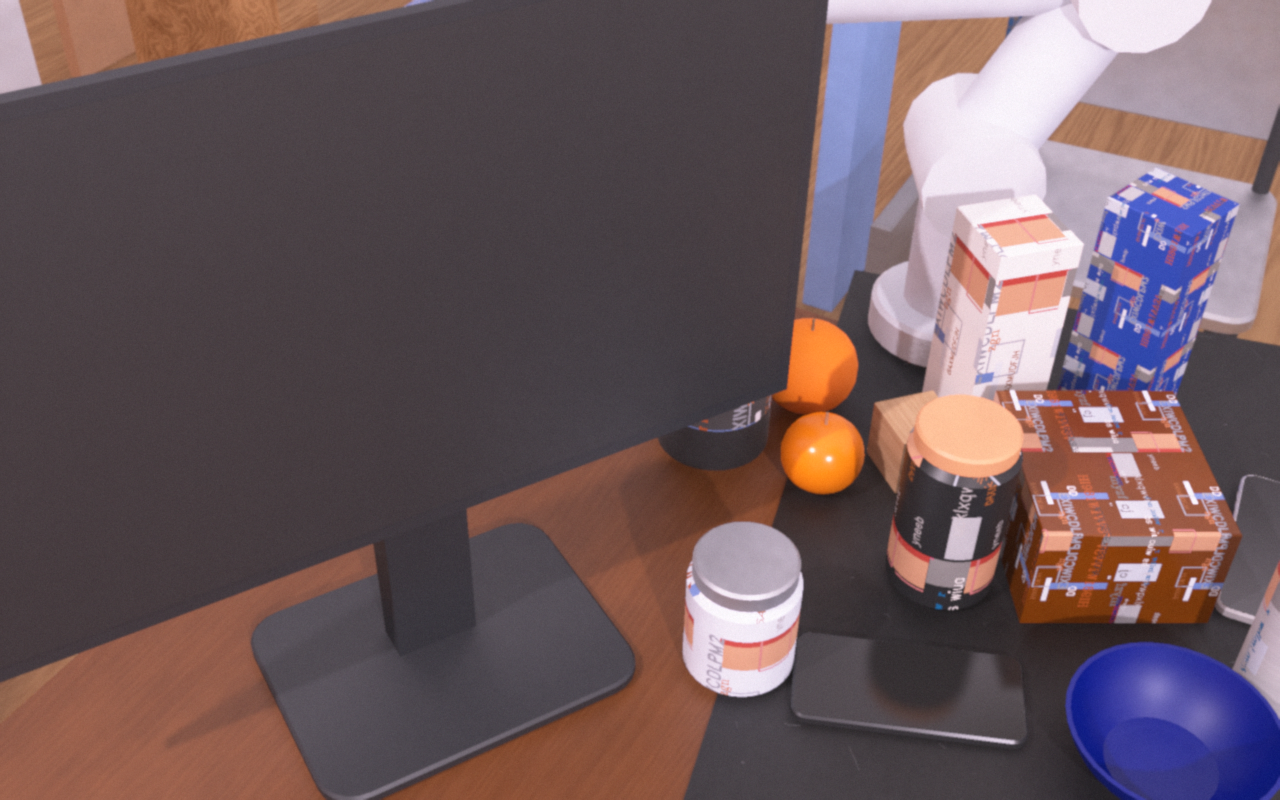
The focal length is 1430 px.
**how much deeper in the frame is point (893,695) than the monitor at pixel (385,338)**
153 millimetres

**What distance separates the jar at pixel (742,609) from the bowl at pixel (1173,726)?**
292 millimetres

**Let me know whether the bowl at pixel (1173,726) is farther from the camera than 2000 millimetres. (Y/N)**
N

**Need to know how much deeper the jar at pixel (742,609) is than point (494,79).**
163 millimetres

**the camera and point (1027,317) less than 600 millimetres apart? (Y/N)**
N

